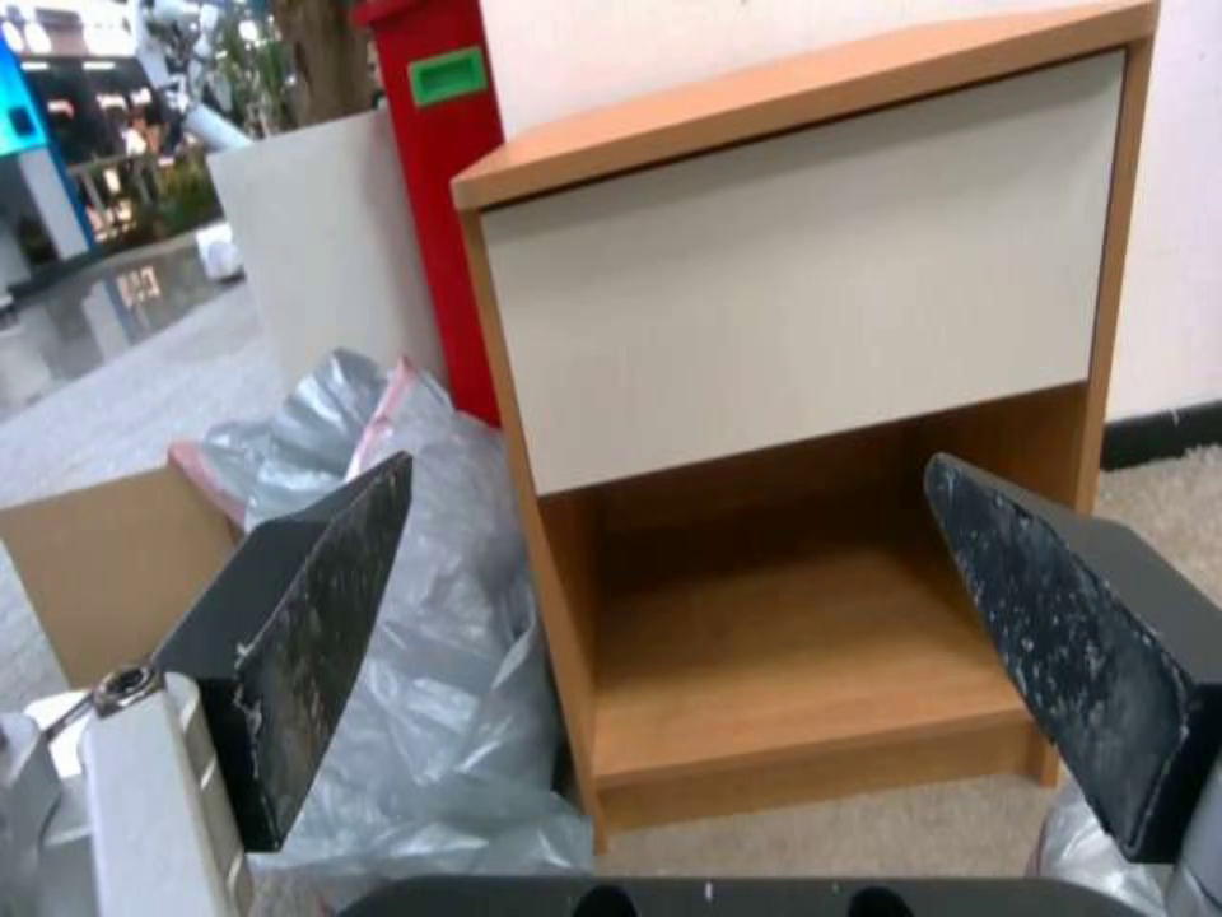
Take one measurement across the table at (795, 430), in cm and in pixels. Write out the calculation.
True size ≈ 38.5 cm
Edges: (516, 471), (1106, 386)
Apparent size = √((1106 − 516)² + (471 − 386)²) = 596 px
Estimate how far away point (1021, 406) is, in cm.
48.3
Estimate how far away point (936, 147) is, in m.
0.34
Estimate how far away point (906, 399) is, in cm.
39.9
